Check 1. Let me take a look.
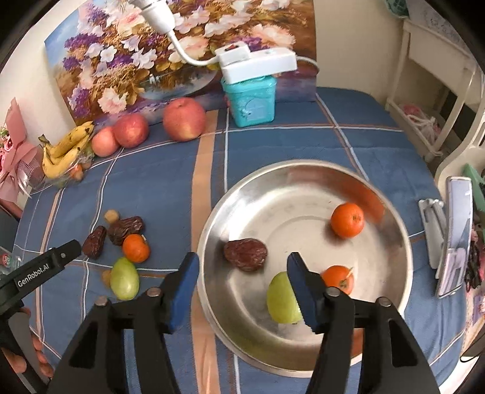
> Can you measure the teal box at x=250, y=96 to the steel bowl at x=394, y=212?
248 mm
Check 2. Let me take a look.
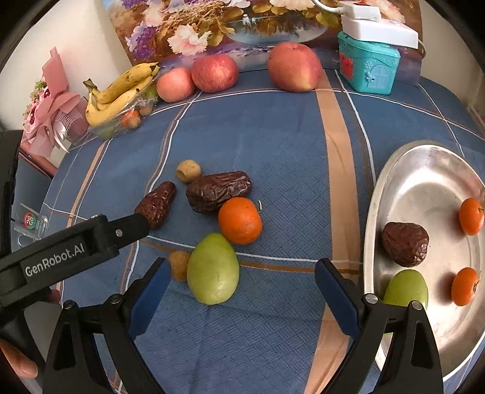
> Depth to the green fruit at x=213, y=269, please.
115 mm
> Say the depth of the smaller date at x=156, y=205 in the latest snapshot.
162 mm
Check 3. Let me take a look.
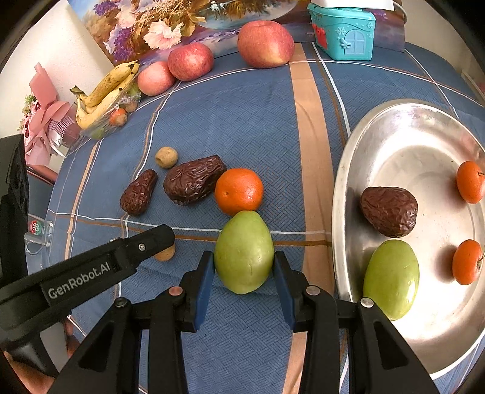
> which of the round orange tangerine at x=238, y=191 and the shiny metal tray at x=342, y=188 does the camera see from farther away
the round orange tangerine
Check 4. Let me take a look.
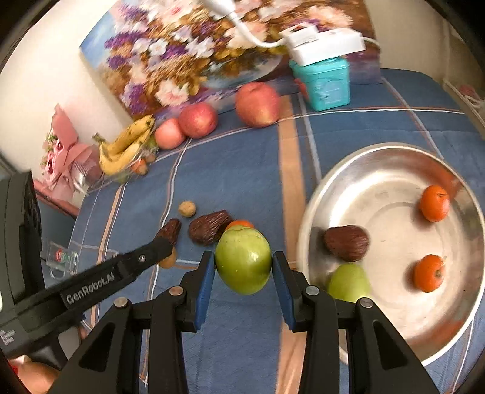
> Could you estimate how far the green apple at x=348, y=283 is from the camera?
117 mm
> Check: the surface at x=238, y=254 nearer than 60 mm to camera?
no
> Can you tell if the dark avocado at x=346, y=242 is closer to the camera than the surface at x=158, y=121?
yes
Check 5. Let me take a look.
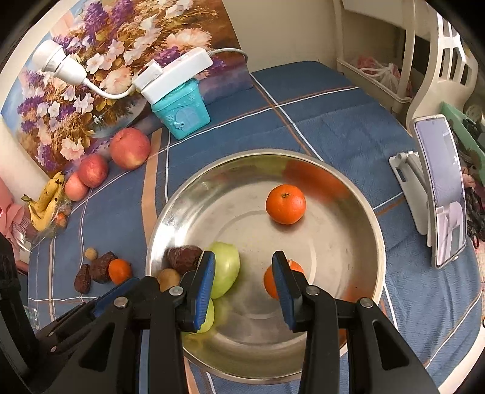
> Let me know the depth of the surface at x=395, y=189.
162 mm
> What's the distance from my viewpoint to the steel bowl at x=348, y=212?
155 mm
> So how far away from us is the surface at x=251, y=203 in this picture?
203 mm
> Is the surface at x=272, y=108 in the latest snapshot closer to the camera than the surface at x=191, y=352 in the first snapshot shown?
no
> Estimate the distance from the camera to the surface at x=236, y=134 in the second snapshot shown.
191 mm
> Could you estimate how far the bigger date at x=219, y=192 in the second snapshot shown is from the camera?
143 mm
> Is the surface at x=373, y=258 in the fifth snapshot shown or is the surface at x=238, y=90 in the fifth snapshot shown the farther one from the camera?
the surface at x=238, y=90 in the fifth snapshot shown
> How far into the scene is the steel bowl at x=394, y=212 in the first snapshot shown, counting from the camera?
157 mm
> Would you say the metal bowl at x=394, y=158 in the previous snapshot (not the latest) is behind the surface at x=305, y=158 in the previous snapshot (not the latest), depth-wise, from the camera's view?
no
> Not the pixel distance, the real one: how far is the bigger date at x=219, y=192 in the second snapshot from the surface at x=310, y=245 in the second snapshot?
81 mm
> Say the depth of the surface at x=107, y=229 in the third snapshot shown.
198 mm
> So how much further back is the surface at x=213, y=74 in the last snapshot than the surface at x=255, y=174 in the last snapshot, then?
68 mm
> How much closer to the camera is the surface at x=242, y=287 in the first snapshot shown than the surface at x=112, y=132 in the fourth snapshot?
300 mm
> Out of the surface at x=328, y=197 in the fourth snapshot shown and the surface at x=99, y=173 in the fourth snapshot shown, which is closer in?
the surface at x=328, y=197 in the fourth snapshot shown
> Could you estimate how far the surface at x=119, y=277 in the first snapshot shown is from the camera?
164 mm
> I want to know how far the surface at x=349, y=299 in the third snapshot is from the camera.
76 mm
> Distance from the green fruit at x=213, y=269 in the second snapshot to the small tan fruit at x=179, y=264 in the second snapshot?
34 mm
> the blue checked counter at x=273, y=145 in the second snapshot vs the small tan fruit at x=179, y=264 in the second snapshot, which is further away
the blue checked counter
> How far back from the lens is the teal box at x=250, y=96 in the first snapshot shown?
240 mm
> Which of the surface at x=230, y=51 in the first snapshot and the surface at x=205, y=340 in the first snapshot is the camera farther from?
the surface at x=230, y=51 in the first snapshot
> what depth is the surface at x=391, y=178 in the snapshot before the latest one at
157 mm
